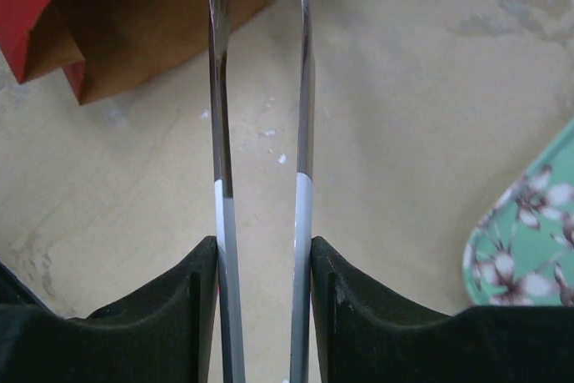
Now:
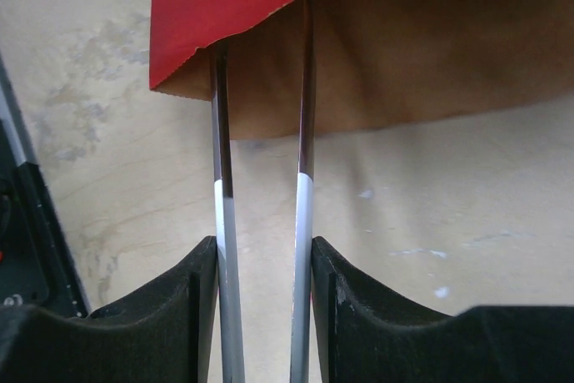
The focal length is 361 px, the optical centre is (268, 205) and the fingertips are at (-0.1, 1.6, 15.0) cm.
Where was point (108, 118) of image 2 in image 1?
out of view
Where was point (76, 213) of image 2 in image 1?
out of view
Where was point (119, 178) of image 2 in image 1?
[22, 191]
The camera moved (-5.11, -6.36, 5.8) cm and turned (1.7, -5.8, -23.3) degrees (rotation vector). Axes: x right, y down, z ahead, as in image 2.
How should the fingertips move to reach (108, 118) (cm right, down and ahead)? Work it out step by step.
Match in image 1: out of view, so can't triangulate
Depth by eye ≈ 30.7 cm
Right of the camera = (x − centre x) × depth ÷ focal length = (108 − 268) × 30.7 ÷ 361 = -13.6 cm
Down from the camera = (y − centre y) × depth ÷ focal length = (118 − 205) × 30.7 ÷ 361 = -7.4 cm
From the fingertips = (right, down, depth) − fingertips = (-13.6, -7.4, 30.7) − (-0.1, 1.6, 15.0) = (-13.5, -9.0, 15.7) cm
If I closed now, would that point be between the fingertips? no
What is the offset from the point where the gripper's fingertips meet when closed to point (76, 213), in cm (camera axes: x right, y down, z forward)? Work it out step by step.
Match in image 1: out of view, so can't triangulate
Depth by eye ≈ 30.4 cm
Right of the camera = (x − centre x) × depth ÷ focal length = (76 − 268) × 30.4 ÷ 361 = -16.2 cm
Down from the camera = (y − centre y) × depth ÷ focal length = (213 − 205) × 30.4 ÷ 361 = 0.7 cm
From the fingertips = (right, down, depth) − fingertips = (-16.2, 0.7, 30.4) − (-0.1, 1.6, 15.0) = (-16.1, -0.9, 15.4) cm
If I closed now, would that point be between the fingertips? no
